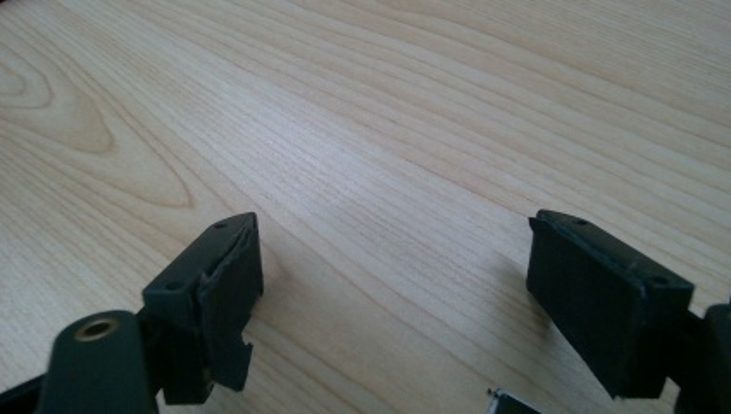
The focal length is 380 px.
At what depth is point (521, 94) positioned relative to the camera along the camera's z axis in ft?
0.474

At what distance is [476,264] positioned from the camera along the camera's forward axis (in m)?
0.112

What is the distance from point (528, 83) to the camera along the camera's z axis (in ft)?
0.482

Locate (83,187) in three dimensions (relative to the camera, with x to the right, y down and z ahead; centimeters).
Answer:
(-9.4, -0.7, 12.4)

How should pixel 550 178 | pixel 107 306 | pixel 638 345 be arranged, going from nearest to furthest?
pixel 638 345 < pixel 107 306 < pixel 550 178

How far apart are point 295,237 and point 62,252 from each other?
0.233 feet

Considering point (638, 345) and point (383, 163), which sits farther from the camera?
point (383, 163)

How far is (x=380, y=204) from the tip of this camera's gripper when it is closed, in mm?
12

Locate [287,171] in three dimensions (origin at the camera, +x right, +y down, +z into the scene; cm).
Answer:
(-2.6, -1.2, 12.7)

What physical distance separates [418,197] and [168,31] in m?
0.132

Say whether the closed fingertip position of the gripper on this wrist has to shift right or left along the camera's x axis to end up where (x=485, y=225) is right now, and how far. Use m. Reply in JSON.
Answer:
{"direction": "right", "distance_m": 0.029}

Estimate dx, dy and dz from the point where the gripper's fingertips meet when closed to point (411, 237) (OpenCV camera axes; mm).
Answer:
(6, 3, 4)

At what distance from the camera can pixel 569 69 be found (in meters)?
0.150

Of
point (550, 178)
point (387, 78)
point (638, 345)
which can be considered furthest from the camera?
point (387, 78)

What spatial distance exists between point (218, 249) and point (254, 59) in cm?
10.7

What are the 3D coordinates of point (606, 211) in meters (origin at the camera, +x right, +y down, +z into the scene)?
(0.078, 0.002, 0.121)

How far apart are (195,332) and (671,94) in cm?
18.0

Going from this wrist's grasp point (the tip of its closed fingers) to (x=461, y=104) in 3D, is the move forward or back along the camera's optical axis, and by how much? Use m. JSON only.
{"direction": "forward", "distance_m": 0.030}

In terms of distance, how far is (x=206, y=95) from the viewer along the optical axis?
14.3 centimetres

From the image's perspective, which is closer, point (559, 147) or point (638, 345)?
point (638, 345)

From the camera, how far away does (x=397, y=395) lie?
96 mm

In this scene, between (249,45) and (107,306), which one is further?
(249,45)

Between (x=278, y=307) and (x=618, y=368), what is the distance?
8.0cm

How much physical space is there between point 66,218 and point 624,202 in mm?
181

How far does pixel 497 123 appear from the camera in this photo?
13.7 centimetres

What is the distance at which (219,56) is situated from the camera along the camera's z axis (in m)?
0.154

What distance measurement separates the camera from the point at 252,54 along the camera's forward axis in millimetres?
154
